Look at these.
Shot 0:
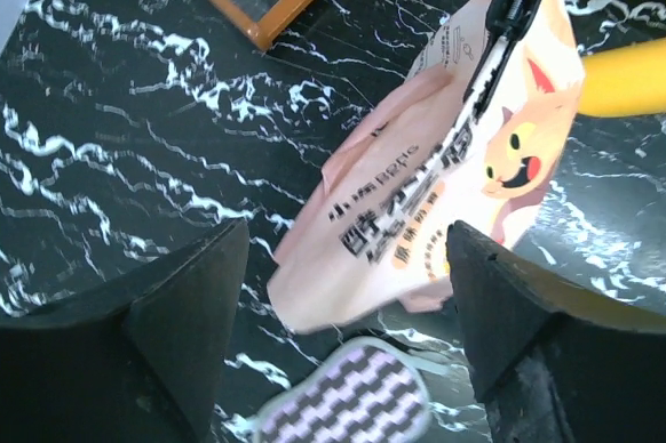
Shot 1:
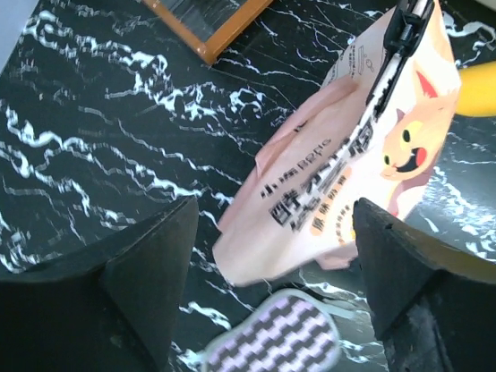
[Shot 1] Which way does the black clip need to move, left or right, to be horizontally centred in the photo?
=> left
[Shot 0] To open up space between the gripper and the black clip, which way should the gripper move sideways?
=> left
